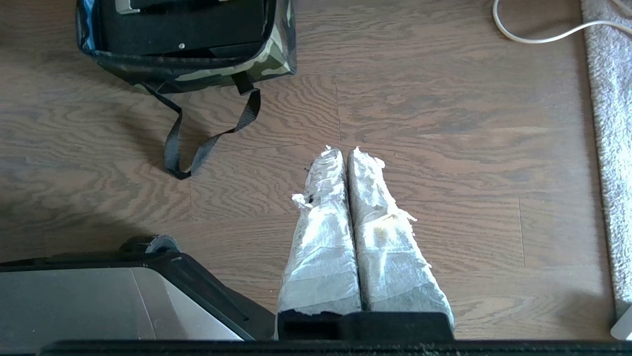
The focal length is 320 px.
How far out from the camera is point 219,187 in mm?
623

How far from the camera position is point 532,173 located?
1.925 feet

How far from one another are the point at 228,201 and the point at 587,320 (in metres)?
0.72

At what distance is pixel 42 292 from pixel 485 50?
2.542ft

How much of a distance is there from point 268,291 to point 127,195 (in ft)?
1.12

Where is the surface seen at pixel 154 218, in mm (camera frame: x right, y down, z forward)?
(-324, 75, 630)

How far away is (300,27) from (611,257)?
72.8 cm

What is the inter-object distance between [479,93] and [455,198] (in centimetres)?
20.2

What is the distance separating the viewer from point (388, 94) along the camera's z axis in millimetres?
604

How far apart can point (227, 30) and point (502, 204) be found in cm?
56.4

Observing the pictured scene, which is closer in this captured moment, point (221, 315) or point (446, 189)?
point (221, 315)

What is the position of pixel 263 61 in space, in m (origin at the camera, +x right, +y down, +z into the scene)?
(-0.081, -0.178, 0.471)

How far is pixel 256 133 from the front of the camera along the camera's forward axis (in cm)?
62.0

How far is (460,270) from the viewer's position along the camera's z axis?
0.60 metres

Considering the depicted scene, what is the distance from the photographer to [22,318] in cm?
38.1

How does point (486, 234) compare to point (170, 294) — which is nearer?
point (170, 294)

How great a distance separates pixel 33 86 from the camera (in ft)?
2.13

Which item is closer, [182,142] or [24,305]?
[24,305]

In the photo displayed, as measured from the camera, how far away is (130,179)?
634 millimetres

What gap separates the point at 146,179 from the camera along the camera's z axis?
2.072ft

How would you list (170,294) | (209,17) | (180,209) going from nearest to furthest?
(170,294), (209,17), (180,209)

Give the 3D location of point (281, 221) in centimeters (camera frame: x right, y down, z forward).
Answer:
(-7.1, 7.8, 61.5)

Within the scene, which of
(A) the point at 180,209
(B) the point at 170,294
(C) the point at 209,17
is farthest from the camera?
(A) the point at 180,209
